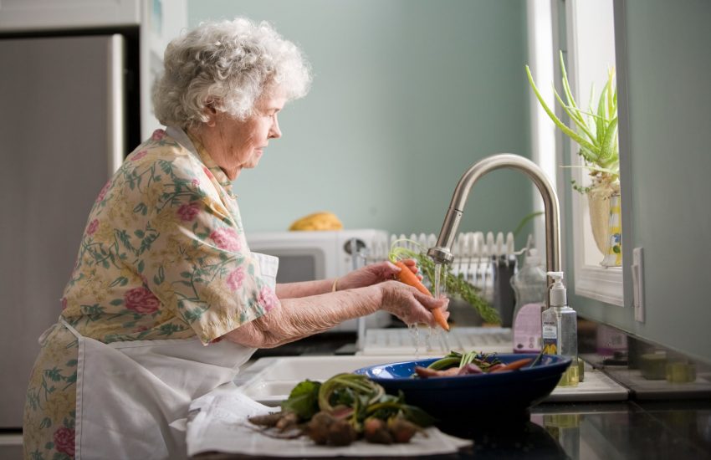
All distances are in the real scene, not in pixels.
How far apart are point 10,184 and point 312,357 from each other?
47.0 inches

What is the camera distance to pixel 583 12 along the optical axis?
1.88 m

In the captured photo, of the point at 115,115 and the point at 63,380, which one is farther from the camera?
the point at 115,115

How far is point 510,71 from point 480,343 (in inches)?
58.8

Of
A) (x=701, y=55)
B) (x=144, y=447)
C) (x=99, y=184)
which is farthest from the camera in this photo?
(x=99, y=184)

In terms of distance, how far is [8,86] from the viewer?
241cm

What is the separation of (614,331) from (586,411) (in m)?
0.29

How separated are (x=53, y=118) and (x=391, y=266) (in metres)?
1.40

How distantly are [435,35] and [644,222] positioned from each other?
212 centimetres

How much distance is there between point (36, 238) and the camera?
93.9 inches

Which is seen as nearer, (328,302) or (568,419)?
(568,419)

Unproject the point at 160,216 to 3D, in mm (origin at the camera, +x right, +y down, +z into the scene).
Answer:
(-290, -20, 1129)

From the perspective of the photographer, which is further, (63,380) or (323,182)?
(323,182)

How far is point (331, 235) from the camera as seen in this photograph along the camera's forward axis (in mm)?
2580

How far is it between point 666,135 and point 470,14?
2.20 meters

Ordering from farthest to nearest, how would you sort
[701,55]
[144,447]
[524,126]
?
[524,126] > [144,447] > [701,55]

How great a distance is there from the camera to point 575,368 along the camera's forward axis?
4.15ft

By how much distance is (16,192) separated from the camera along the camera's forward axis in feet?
7.80

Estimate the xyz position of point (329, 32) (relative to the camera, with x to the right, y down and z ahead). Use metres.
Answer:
(-0.11, -0.85, 3.27)

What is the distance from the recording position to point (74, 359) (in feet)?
3.96

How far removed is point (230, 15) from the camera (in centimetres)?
335

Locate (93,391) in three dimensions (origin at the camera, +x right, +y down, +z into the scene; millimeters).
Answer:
(-409, 253, 1187)

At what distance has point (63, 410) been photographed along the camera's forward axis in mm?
1217
